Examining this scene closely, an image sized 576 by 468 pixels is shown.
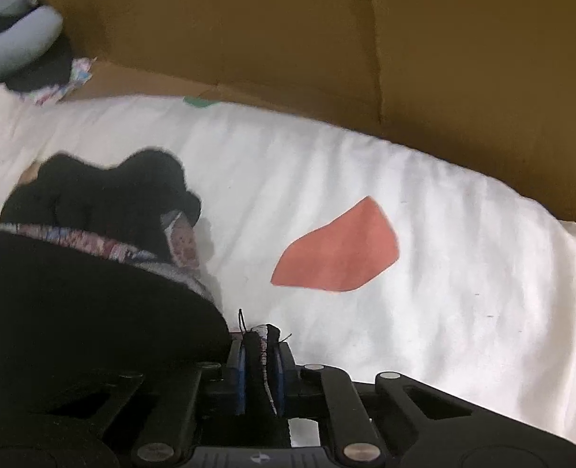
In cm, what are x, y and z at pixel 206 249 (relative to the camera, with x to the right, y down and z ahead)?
(-4.7, 0.9, 19.7)

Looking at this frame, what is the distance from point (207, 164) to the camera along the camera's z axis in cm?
24.6

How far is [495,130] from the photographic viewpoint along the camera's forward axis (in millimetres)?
205

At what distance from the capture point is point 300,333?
6.42 inches

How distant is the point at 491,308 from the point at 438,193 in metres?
0.09

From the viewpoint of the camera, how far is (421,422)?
0.06 m

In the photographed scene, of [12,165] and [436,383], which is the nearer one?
[436,383]

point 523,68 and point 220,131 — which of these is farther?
point 220,131

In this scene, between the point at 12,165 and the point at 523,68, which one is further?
the point at 12,165

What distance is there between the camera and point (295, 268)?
187 millimetres

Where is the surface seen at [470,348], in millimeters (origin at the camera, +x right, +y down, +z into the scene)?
(92, 54, 151)

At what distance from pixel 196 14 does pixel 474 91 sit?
286 millimetres

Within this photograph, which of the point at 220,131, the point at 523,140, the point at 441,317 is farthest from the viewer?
the point at 220,131

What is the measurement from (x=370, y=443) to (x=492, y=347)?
0.13 m

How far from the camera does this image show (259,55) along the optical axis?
1.018 ft

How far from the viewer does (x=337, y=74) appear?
0.28m

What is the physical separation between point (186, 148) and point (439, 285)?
20.6cm

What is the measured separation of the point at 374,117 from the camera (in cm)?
28.5

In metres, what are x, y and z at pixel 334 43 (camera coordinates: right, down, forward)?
(0.039, -0.153, 0.253)

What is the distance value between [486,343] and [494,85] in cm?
15.6

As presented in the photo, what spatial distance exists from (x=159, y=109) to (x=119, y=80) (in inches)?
8.95

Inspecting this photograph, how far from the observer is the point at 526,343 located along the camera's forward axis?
0.478 feet

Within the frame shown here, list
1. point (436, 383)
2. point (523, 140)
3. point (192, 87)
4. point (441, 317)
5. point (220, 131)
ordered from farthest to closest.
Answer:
1. point (192, 87)
2. point (220, 131)
3. point (523, 140)
4. point (441, 317)
5. point (436, 383)
